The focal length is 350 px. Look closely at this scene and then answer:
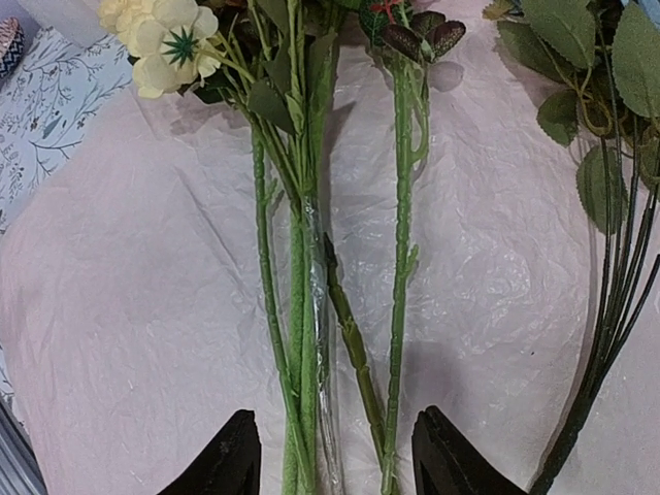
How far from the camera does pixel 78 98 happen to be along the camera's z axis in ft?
0.832

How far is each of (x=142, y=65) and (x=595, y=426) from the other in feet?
0.963

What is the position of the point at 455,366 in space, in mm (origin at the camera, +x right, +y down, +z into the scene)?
(54, 52, 140)

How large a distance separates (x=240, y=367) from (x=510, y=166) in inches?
6.47

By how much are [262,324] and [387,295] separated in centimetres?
6.0

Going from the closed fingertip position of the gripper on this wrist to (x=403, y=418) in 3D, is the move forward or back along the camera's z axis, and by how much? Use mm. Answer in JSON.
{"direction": "forward", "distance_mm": 47}

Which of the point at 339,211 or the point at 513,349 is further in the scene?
the point at 339,211

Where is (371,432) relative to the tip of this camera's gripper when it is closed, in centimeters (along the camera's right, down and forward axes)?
(1.7, 3.2, 4.9)

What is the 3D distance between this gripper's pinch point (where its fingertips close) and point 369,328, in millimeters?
61

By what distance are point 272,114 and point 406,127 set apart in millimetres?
63

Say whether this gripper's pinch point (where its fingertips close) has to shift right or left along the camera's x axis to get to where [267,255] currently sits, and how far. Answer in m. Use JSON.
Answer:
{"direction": "left", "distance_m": 0.031}

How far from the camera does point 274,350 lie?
152mm

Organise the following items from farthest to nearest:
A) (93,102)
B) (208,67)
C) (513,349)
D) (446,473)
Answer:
(93,102)
(208,67)
(513,349)
(446,473)

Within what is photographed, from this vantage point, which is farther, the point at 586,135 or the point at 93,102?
the point at 93,102

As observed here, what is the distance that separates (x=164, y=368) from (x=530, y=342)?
0.600 feet

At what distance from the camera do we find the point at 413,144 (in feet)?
0.545

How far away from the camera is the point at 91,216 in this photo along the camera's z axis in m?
0.206

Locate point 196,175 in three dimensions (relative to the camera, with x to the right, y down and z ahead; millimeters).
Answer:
(-77, -40, 188)

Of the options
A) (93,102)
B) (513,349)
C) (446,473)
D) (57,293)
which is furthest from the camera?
(93,102)

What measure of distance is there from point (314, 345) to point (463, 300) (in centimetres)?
6.8

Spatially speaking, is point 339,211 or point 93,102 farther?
point 93,102

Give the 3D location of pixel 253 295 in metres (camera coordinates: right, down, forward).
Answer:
(-0.038, 0.024, 0.165)

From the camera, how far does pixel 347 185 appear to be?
0.171 meters

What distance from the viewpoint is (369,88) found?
0.181 metres

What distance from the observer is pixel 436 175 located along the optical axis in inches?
6.31

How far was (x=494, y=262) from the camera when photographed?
0.145 m

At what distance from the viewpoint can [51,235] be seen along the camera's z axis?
0.695 ft
